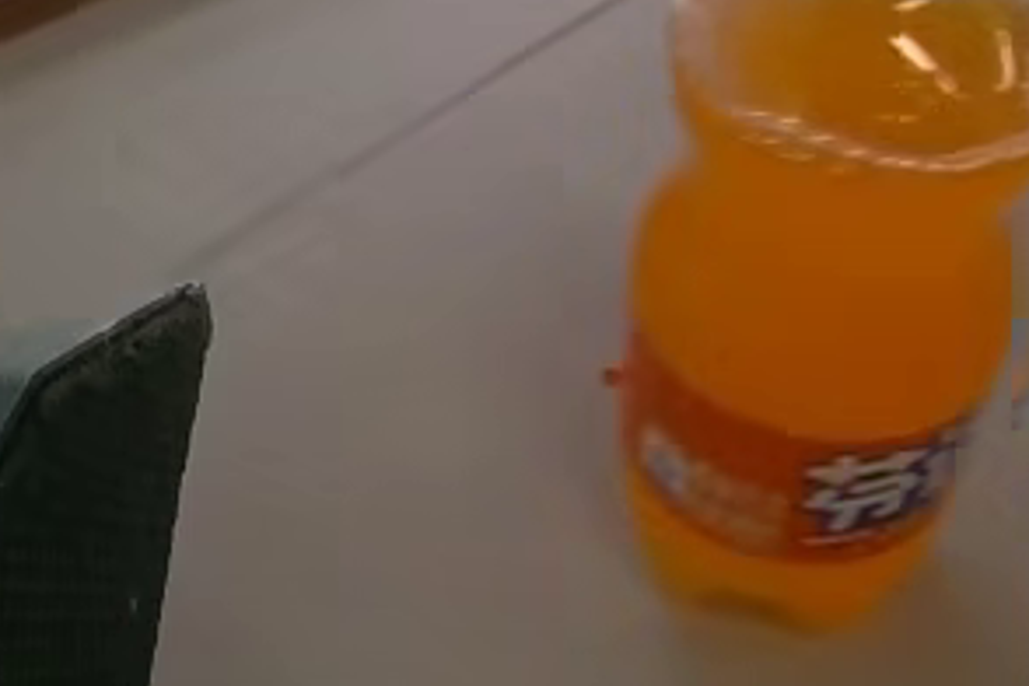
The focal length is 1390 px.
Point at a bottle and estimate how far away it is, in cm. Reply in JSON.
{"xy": [880, 54], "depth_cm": 16.9}
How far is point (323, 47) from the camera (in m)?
0.339
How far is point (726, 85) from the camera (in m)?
0.178
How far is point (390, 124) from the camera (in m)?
0.320
